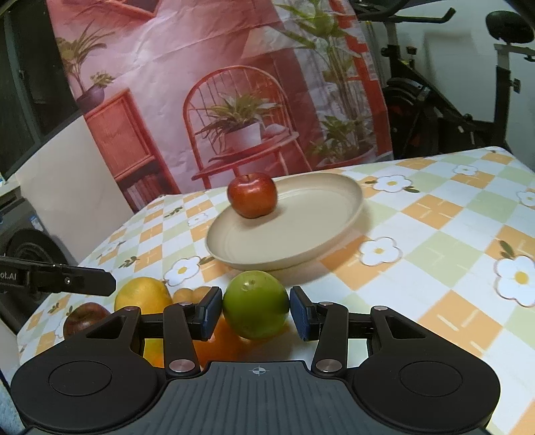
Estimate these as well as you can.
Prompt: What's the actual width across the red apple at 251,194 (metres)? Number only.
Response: 0.064

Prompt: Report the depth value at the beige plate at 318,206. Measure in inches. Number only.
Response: 12.0

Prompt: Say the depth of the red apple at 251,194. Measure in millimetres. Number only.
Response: 313

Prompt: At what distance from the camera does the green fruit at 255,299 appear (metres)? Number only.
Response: 0.131

